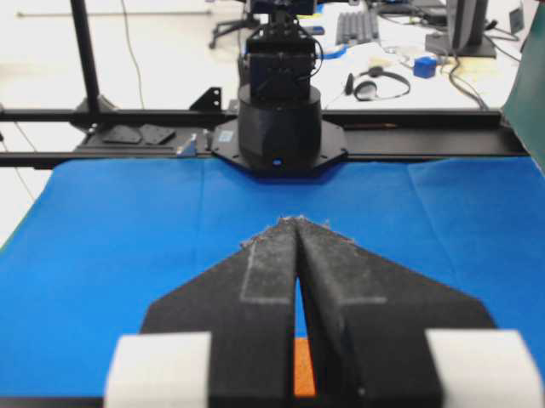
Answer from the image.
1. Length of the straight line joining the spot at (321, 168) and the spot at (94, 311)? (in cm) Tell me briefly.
They're about 38.6 cm apart.
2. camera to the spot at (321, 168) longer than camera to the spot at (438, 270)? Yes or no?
Yes.
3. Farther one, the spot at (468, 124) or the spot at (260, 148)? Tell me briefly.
I think the spot at (468, 124).
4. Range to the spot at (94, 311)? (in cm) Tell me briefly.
It's 55.8 cm away.
